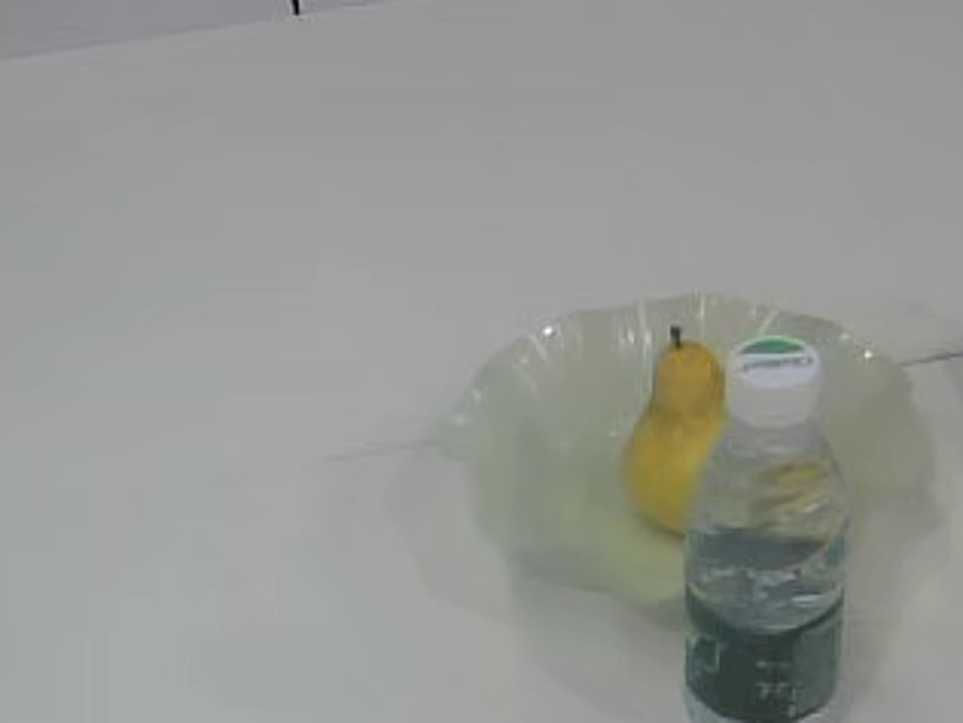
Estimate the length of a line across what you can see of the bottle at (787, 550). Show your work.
True size ≈ 5.6 cm
Edges: (687, 550), (845, 550)
Size in pixels = 845 − 687 = 158 px
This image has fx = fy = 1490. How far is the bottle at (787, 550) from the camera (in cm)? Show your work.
Depth = focal length × true size ÷ size in pixels = 1490 × 5.6 ÷ 158 = 52.8 cm
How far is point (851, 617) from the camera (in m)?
0.659
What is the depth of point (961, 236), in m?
0.879
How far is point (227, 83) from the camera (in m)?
1.158
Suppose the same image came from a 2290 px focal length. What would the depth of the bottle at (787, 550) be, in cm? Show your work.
Depth = focal length × true size ÷ size in pixels = 2290 × 5.6 ÷ 158 = 81.2 cm
